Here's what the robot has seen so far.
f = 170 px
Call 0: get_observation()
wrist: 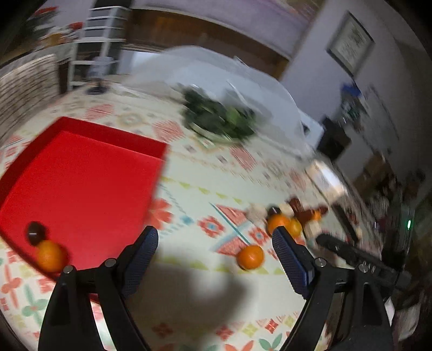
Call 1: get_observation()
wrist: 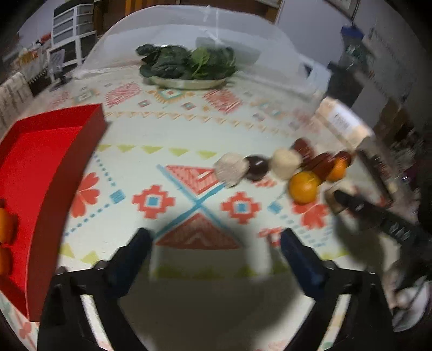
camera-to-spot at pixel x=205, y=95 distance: 10.4 inches
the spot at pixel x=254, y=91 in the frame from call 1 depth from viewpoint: 12.6 inches
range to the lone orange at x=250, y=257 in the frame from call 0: 7.2 inches
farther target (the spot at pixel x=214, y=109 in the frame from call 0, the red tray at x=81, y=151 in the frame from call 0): the spot at pixel x=214, y=109 in the frame from call 0
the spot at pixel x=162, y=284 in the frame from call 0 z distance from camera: 5.7 inches
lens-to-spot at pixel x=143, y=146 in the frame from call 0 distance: 9.7 inches
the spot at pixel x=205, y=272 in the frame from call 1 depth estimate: 4.4 inches
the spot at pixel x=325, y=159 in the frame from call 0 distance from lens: 31.0 inches
